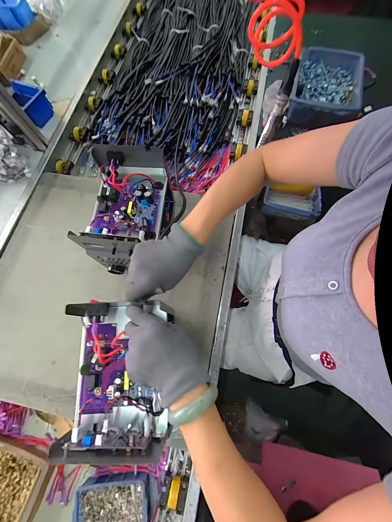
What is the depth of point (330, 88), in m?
0.621
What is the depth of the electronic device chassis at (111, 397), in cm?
34.2
